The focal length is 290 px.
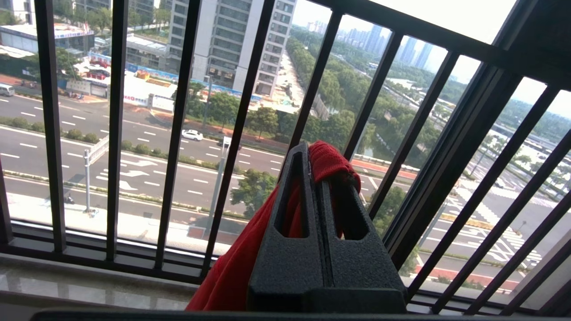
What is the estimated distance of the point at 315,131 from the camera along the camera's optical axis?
64.9cm

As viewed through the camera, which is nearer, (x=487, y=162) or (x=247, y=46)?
(x=247, y=46)

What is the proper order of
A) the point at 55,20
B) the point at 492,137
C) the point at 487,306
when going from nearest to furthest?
the point at 55,20, the point at 492,137, the point at 487,306

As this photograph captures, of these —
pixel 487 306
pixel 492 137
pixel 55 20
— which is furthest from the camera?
pixel 487 306

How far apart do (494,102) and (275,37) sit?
1.677 feet

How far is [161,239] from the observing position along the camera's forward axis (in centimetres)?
75.0

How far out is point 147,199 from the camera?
0.732 m

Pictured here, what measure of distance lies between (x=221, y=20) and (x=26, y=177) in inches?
24.40

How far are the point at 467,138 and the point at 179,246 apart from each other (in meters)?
0.797

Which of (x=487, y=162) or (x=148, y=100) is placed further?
(x=487, y=162)

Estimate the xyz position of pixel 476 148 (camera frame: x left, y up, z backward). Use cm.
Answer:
(-46.7, 4.0, -70.2)

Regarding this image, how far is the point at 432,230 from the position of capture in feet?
2.765

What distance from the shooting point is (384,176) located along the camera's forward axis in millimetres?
722

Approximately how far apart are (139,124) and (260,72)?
0.289 m

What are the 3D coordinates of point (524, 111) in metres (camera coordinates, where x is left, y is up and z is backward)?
(-0.572, 0.128, -0.684)

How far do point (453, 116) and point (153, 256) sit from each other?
2.834ft

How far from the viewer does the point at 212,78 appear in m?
0.583

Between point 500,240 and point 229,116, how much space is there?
0.885 meters

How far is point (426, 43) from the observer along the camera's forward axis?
579 millimetres

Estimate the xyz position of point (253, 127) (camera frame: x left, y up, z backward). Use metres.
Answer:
(0.071, 0.081, -0.637)

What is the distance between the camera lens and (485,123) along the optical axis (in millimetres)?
671

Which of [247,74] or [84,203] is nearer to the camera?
[247,74]

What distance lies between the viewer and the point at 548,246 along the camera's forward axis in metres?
0.906
